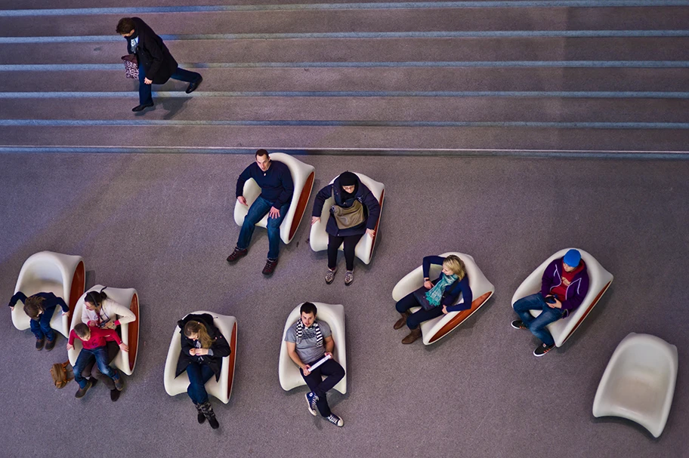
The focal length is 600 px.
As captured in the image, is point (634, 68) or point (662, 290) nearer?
point (662, 290)

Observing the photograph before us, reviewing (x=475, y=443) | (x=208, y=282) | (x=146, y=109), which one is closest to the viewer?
(x=475, y=443)

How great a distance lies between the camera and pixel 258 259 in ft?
19.2

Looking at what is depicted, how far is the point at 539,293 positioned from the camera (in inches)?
198

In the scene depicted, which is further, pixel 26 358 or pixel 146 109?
pixel 146 109

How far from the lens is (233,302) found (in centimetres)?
566

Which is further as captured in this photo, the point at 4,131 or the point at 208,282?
the point at 4,131

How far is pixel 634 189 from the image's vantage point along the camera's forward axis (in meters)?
5.87

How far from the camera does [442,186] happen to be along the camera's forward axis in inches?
239

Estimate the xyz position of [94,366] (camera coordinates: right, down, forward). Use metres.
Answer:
(-2.18, 1.20, 5.27)

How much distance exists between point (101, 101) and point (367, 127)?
10.2ft

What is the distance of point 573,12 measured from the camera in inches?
261

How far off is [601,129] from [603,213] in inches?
39.1

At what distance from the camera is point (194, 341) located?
193 inches

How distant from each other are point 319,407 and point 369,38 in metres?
4.12

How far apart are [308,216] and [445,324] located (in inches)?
71.3

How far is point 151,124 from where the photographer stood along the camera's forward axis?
6.75 meters

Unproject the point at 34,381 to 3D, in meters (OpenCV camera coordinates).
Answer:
(-2.81, 1.38, 5.47)

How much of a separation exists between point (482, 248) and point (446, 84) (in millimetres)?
1934

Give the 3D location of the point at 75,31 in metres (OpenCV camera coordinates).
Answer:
(-3.23, -2.38, 7.25)

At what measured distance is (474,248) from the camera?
568 cm

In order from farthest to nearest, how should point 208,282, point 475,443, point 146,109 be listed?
point 146,109
point 208,282
point 475,443

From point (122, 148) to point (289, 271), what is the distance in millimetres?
2436
